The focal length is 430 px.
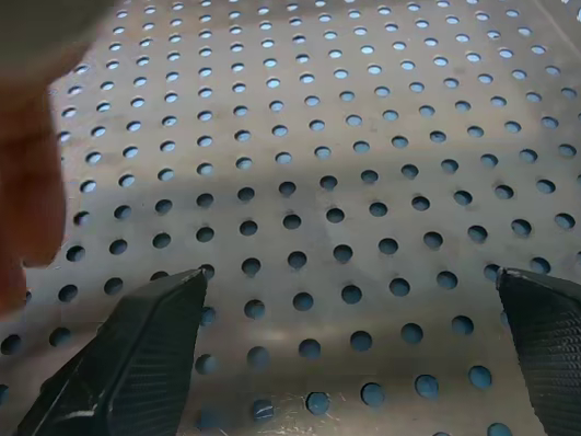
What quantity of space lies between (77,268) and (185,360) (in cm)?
8.6

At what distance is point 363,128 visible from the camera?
0.18m

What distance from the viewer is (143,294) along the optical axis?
0.08 m

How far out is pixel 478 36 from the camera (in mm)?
214

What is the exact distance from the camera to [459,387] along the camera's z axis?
0.12m

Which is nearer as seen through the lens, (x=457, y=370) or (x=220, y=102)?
(x=457, y=370)

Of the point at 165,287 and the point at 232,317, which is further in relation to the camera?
the point at 232,317

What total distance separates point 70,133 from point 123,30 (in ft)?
0.27

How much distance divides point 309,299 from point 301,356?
19mm

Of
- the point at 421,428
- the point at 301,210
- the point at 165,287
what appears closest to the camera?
the point at 165,287

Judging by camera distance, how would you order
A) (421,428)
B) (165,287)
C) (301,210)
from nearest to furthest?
(165,287) → (421,428) → (301,210)

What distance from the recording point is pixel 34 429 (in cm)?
5.4

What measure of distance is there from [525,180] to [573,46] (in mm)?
93

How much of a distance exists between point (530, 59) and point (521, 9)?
0.145ft

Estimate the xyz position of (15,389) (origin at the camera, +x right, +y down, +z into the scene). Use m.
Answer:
(-0.081, 0.050, 0.125)

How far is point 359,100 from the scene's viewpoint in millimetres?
192

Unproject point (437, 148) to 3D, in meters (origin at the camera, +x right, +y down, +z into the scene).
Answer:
(0.059, -0.028, 0.172)

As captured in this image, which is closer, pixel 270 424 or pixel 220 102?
pixel 270 424

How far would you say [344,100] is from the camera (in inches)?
7.66

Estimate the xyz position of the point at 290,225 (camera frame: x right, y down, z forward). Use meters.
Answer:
(0.000, 0.003, 0.157)

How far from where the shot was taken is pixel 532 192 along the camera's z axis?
15.5 centimetres

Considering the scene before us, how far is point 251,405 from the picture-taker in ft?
0.39

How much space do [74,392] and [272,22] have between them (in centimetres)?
21.7
